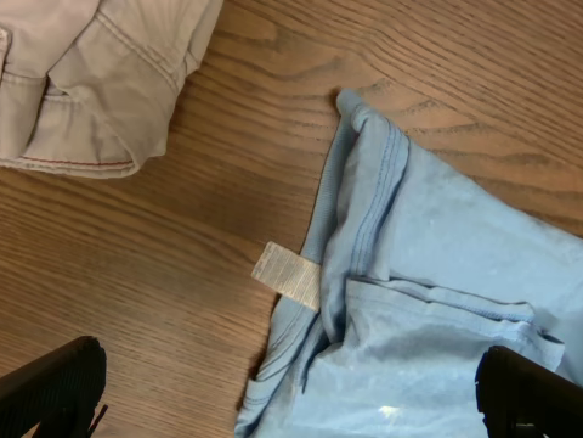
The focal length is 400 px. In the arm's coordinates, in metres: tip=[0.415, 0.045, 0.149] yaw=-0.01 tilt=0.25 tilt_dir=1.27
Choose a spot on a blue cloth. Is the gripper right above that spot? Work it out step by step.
Blue cloth: pixel (456, 278)
Where the gripper would land: (274, 221)
Gap right in the picture ~ 0.114 m
Gap up in the picture ~ -0.034 m
Picture right, in the arm's axes = (cos(yaw), sin(yaw)) = (cos(-0.01), sin(-0.01)) = (1.000, -0.010)
Picture up, in the arm's axes = (-sin(yaw), cos(yaw)) = (0.010, 1.000)
Move = gap right * picture right + gap up * picture up = 0.114 * (1.000, -0.010) + (-0.034) * (0.010, 1.000) = (0.114, -0.035) m
Target = tip + move = (0.415, 0.045) + (0.114, -0.035) = (0.529, 0.010) m
Length of the move = sqrt(0.114**2 + (-0.035)**2) = 0.119 m
Lined up (within 0.02 m)? 0.119 >= 0.02, so no
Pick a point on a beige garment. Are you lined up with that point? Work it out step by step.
Beige garment: pixel (45, 78)
Where the gripper would land: (274, 221)
Gap right in the picture ~ -0.099 m
Gap up in the picture ~ 0.076 m
Picture right, in the arm's axes = (cos(yaw), sin(yaw)) = (cos(-0.01), sin(-0.01)) = (1.000, -0.010)
Picture up, in the arm's axes = (-sin(yaw), cos(yaw)) = (0.010, 1.000)
Move = gap right * picture right + gap up * picture up = -0.099 * (1.000, -0.010) + 0.076 * (0.010, 1.000) = (-0.098, 0.077) m
Target = tip + move = (0.415, 0.045) + (-0.098, 0.077) = (0.317, 0.122) m
Length of the move = sqrt((-0.098)**2 + 0.077**2) = 0.125 m
Lined up (within 0.02 m)? 0.125 >= 0.02, so no
